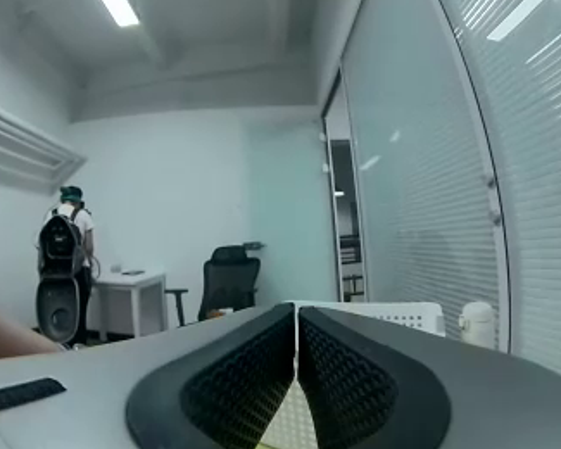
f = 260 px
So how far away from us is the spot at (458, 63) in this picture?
0.57 meters.
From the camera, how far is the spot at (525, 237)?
The depth is 0.48 meters.
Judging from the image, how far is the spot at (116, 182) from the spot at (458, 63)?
3.00 meters
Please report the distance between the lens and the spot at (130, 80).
Roughly 2.60 meters.
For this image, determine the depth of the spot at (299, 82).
About 2.58 meters from the camera.
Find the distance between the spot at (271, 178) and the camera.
Roughly 2.51 meters.
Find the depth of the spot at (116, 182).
The camera is 2.52 meters from the spot at (116, 182).
